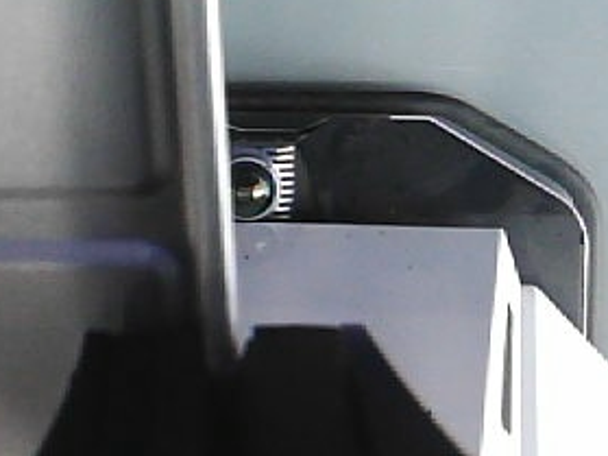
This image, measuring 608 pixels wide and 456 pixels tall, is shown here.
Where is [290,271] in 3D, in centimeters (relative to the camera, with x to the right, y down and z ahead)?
(-1.1, 3.6, 91.3)

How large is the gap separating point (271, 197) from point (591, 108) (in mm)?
292

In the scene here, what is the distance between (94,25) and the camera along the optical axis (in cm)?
11.3

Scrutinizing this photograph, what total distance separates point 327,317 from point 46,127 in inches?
28.66

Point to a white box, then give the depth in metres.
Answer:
[561, 428], 0.920 metres

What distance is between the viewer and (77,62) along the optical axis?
114mm

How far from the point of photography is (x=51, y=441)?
9.8 cm

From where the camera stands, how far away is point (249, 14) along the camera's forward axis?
3.506 ft

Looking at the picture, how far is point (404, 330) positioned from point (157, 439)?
75.0 centimetres

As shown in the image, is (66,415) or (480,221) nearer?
(66,415)

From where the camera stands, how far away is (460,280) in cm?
88.5

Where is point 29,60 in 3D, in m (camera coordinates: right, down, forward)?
(-0.030, -0.018, 0.113)

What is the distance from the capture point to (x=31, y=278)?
12.6 cm

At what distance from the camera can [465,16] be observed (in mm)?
919

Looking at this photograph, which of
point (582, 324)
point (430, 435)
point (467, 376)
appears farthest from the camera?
point (582, 324)

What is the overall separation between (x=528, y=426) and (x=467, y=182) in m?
0.202

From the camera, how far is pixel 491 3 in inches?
36.34

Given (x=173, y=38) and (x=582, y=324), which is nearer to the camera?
(x=173, y=38)
